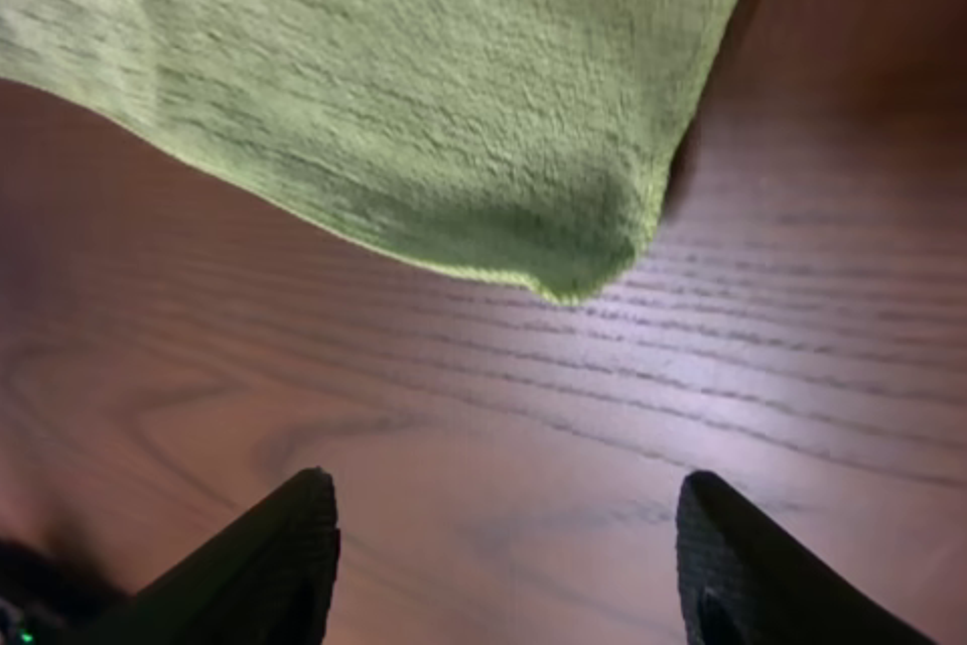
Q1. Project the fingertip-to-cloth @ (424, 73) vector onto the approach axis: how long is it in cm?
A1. about 8.8 centimeters

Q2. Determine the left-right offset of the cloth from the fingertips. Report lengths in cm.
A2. left by 1.9 centimeters

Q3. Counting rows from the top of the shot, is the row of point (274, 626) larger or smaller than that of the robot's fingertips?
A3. larger

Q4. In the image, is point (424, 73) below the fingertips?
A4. no

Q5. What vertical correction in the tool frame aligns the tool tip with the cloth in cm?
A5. up by 5.1 centimeters

